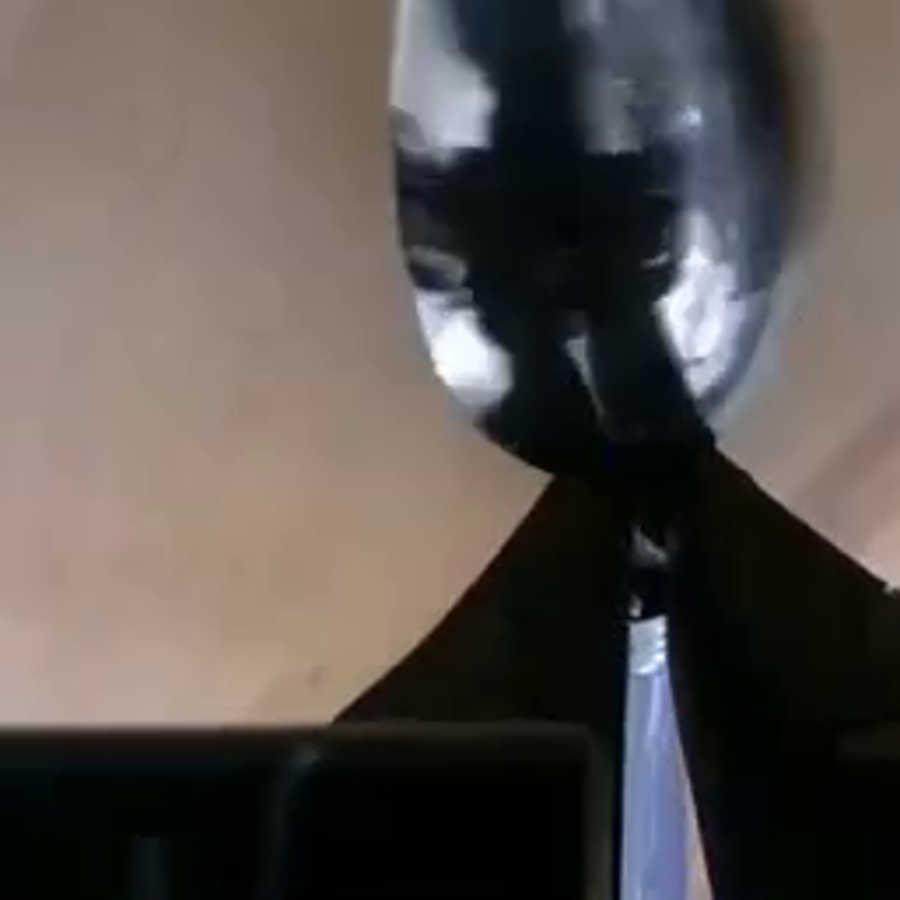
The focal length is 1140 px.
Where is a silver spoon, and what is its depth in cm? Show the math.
Position in the image: (593, 110)
Endpoints: (393, 136), (787, 105)
Apparent size = sqrt((787 - 393)^2 + (136 - 105)^2) = 395 px
Physical size: about 3.1 cm
Depth = focal length * physical size / apparent size = 1140 * 3.1 / 395 = 8.9 cm
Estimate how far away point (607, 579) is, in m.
0.077
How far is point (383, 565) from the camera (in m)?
0.119
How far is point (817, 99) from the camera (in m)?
0.092
